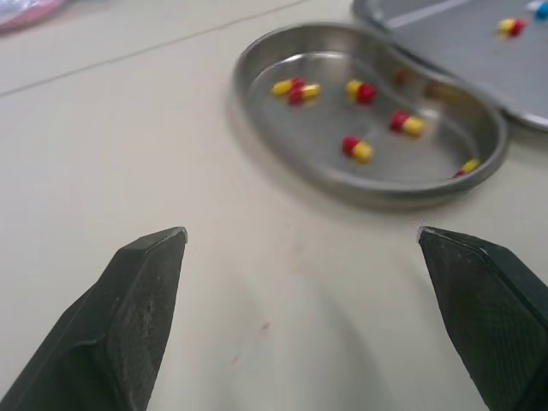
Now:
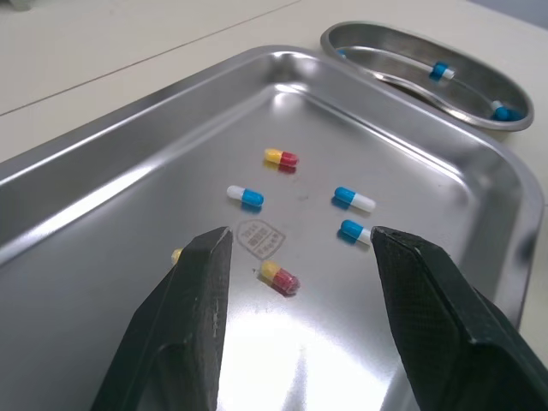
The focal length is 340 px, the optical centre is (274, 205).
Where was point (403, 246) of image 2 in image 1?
on the gripper
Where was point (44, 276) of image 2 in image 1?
[419, 32]
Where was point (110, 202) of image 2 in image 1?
[441, 13]
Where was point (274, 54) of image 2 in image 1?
out of view
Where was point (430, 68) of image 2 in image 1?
out of view
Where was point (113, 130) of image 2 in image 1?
out of view
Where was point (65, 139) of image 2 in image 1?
out of view
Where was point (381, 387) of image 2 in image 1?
out of view
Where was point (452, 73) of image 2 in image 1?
out of view
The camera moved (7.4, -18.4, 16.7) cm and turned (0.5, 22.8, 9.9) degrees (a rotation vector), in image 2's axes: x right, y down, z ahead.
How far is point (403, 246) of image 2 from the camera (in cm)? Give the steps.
Match in image 1: it moves with the camera, so can't triangulate
Depth by eye ~ 8.1 cm
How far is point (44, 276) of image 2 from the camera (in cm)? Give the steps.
Match in image 1: (419, 32)
Lens distortion: small
Without the rotation = (419, 32) rotated by (-0.5, -22.8, -9.9) degrees = (247, 37)
Disparity in y = 37 - 276 = -239 px
Pixels from centre = 37 - 205 = -168 px
Depth = (focal length * move down - pixels from centre * move ahead) / disparity = (340 * (-18.4) - (-168) * 16.7) / (-239) = (-6256 - (-2805.6)) / (-239) = -3450.4 / (-239) = 14.4 cm
